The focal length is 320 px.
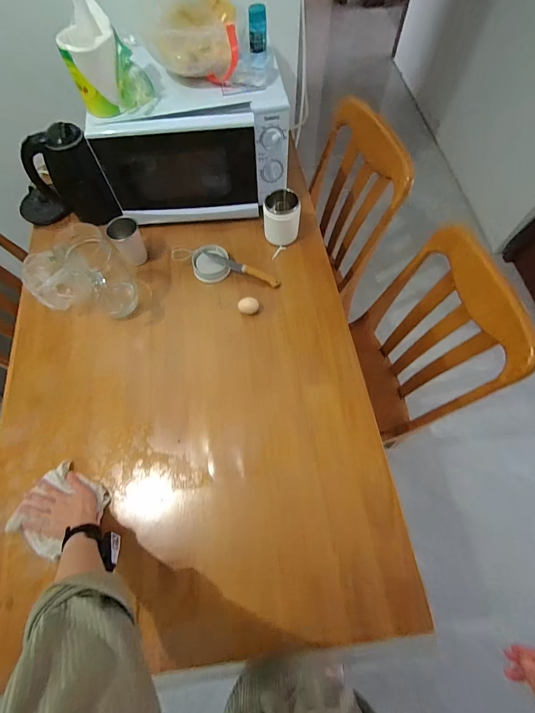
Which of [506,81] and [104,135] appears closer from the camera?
[104,135]

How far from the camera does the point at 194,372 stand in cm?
74.5

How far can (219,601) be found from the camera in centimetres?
54.9

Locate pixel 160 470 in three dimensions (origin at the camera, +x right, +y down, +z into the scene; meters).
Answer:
(-0.224, 0.240, 0.644)

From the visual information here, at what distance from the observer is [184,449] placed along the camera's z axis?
0.667 metres

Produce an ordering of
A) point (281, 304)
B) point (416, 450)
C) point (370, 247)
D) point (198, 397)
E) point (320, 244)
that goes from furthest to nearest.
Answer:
point (416, 450) > point (370, 247) > point (320, 244) > point (281, 304) > point (198, 397)

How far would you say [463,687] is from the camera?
107.3cm

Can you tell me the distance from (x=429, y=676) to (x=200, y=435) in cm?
131.8

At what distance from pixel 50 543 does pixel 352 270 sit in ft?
3.798

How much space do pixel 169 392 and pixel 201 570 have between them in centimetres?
36.8

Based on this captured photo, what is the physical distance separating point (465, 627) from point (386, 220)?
1.474m

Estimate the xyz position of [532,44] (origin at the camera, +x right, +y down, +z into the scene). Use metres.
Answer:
(1.232, -1.449, 1.676)

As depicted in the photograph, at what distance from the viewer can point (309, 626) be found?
54.0 centimetres

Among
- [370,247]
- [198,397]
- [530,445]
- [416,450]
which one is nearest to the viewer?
[198,397]

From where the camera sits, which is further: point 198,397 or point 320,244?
point 320,244

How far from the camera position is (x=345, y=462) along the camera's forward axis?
2.113 feet

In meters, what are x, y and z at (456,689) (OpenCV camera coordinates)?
(0.663, 1.170, 1.072)

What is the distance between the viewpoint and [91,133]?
724 mm

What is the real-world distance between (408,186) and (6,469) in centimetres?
122.0

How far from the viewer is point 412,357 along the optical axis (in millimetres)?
1028

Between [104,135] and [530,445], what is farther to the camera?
[530,445]

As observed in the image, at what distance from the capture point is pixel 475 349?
826 mm

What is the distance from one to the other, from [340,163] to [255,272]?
1.990 ft
